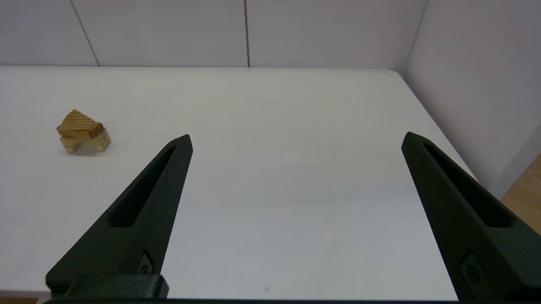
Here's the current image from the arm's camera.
Q: What distance separates the arched building blocks @ column 100, row 144 from the camera? Tell me briefly.
A: 427 mm or so.
Q: Tell me the distance from the viewpoint to the rectangular building blocks @ column 80, row 129. Tell me briefly.
A: 411 mm.
Q: How far from the arched building blocks @ column 100, row 144 is the rectangular building blocks @ column 80, row 129? Tell me briefly.
A: Looks like 34 mm.
Q: What's the camera depth reading for the spot at column 172, row 92? Answer in a sentence.
A: The spot at column 172, row 92 sits about 589 mm away.
Q: By what amount is the spot at column 153, row 48 deeper than the spot at column 444, row 202? Tell me briefly.
A: About 576 mm further away.
Q: Of the spot at column 105, row 137 and the spot at column 362, row 229, which lies nearer to the camera? Answer in a sentence.
A: The spot at column 362, row 229 is closer to the camera.
Q: Find which of the spot at column 423, row 243 and the spot at column 427, row 122 lies farther from the camera. Answer in a sentence.
A: I think the spot at column 427, row 122.
Q: Find the distance between the spot at column 153, row 48 and the spot at column 423, row 243. Tell me briefly.
A: Straight line: 689 mm.
